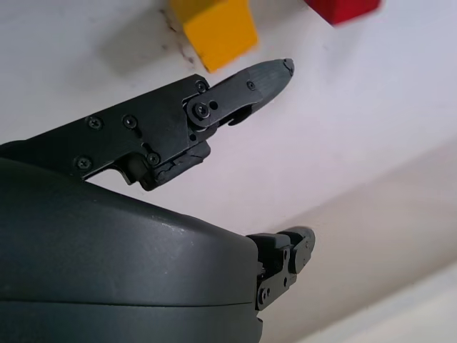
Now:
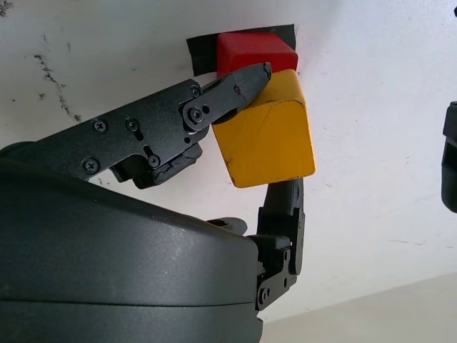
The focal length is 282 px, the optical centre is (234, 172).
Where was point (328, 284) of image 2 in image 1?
[381, 160]
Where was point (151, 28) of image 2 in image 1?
out of view
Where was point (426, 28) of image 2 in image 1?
out of view
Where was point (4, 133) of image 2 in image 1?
[137, 89]
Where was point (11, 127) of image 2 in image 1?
[142, 82]
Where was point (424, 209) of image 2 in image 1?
out of view
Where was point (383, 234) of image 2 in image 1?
[434, 104]
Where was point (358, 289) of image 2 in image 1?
[406, 159]
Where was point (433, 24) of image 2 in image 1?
out of view
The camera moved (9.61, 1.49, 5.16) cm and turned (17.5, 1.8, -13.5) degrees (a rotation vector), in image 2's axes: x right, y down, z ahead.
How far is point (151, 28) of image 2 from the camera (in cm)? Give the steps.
In image 1: out of view, so can't triangulate
Depth by eye ≈ 19.7 cm
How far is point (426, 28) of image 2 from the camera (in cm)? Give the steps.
In image 1: out of view, so can't triangulate
Depth by eye ≈ 24.0 cm
